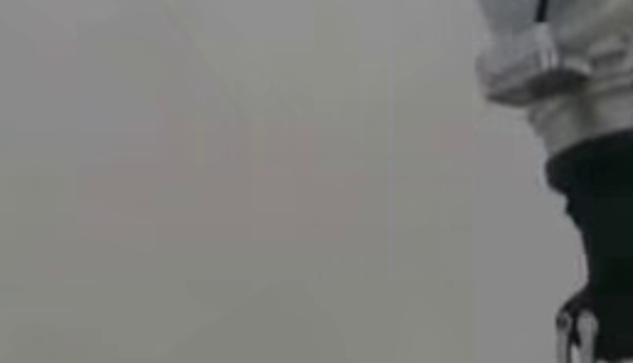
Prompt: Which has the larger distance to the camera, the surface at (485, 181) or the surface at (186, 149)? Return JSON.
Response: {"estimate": "surface at (485, 181)"}

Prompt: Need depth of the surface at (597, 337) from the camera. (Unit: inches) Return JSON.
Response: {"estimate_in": 18.1}

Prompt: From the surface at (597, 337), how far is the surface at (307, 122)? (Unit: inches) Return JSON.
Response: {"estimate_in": 13.9}

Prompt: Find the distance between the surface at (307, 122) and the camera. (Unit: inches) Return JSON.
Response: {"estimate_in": 29.5}

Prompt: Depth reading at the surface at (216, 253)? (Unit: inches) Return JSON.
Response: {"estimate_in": 27.4}

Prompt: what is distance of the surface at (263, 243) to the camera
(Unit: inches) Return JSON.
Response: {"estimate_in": 28.1}

